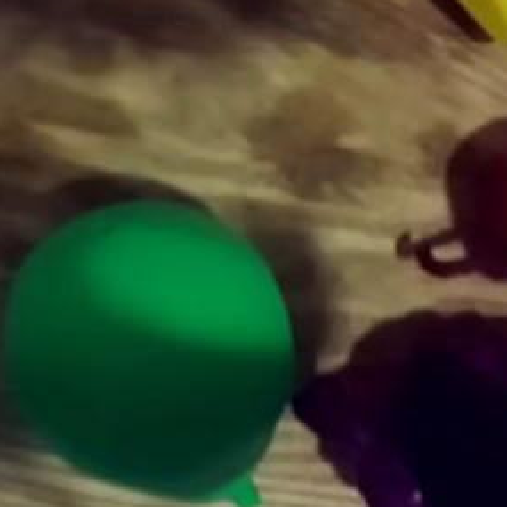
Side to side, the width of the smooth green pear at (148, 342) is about 64 millimeters.
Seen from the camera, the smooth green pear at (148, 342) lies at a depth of 133 millimeters.
